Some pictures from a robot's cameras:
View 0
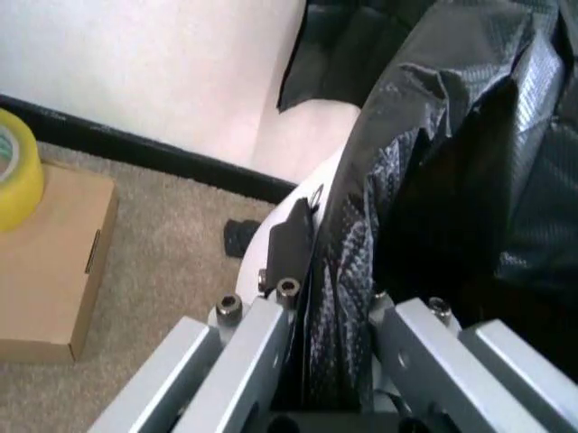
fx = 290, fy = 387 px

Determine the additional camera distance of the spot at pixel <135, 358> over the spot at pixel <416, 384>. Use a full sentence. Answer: Behind the spot at pixel <416, 384>, at a greater camera distance, sits the spot at pixel <135, 358>, by 31.5 cm.
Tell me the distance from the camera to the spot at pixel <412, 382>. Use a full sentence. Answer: The camera depth at the spot at pixel <412, 382> is 7.7 cm.
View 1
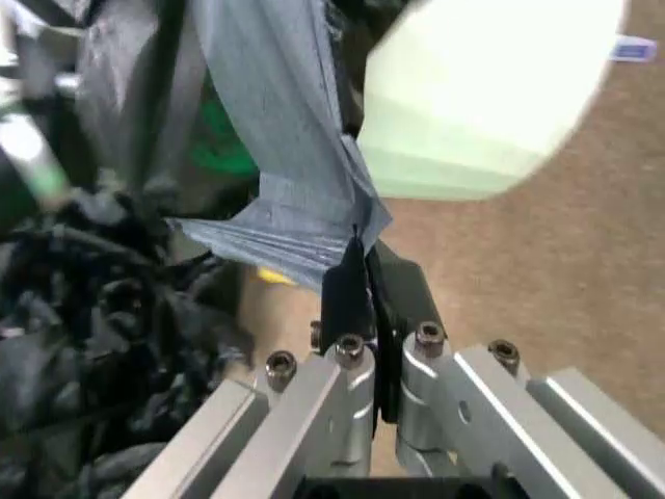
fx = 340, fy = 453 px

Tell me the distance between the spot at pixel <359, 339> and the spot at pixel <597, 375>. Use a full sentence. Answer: Taking depth into account, the spot at pixel <359, 339> and the spot at pixel <597, 375> are 36.3 cm apart.
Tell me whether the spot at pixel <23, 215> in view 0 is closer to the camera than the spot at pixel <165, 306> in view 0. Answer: yes
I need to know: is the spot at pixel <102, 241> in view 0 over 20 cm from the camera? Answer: yes
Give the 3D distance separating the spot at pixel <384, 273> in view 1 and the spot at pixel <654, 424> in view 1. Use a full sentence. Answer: The spot at pixel <384, 273> in view 1 and the spot at pixel <654, 424> in view 1 are 34.1 cm apart.
